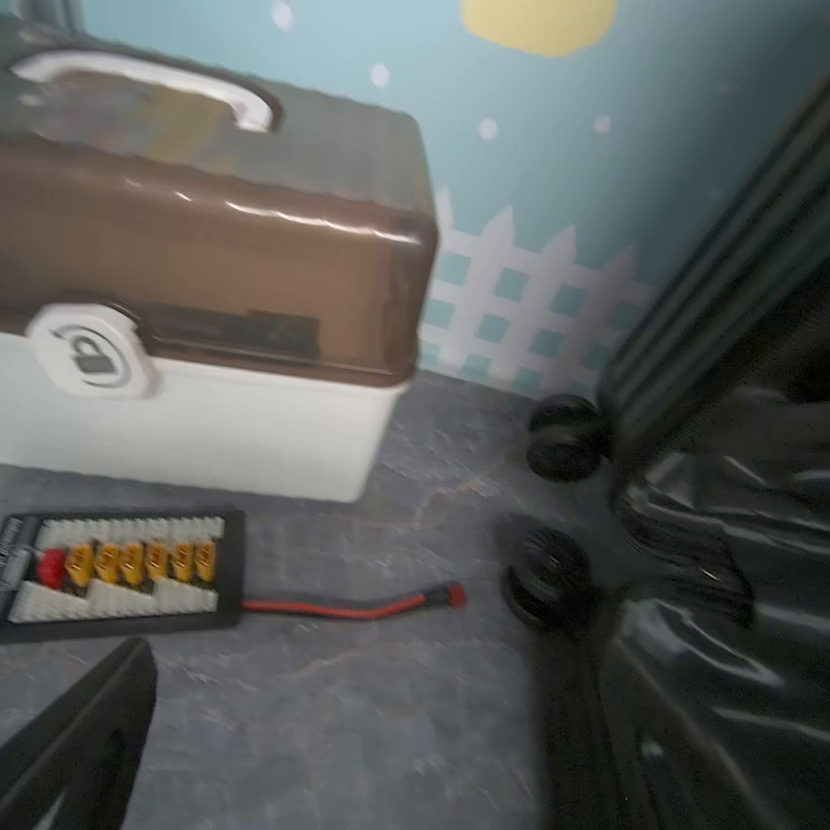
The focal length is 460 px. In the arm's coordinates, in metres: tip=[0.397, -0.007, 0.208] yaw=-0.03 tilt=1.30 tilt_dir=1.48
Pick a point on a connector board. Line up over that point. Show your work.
Connector board: pixel (106, 577)
Going straight down, the gripper lands at: (288, 827)
Error right in the image ~ -0.118 m
Error up in the image ~ 0.099 m
Image right, in the arm's axes = (cos(yaw), sin(yaw)) = (cos(-0.03), sin(-0.03)) = (1.000, -0.030)
Image up, in the arm's axes = (-sin(yaw), cos(yaw)) = (0.030, 1.000)
Move = error right * image right + error up * image up = -0.118 * (1.000, -0.030) + 0.099 * (0.030, 1.000) = (-0.115, 0.103) m
Goal = tip + move = (0.397, -0.007) + (-0.115, 0.103) = (0.282, 0.096) m
Length of the move = sqrt((-0.115)**2 + 0.103**2) = 0.154 m
Lined up before the move (within 0.02 m)? 0.154 >= 0.02, so no
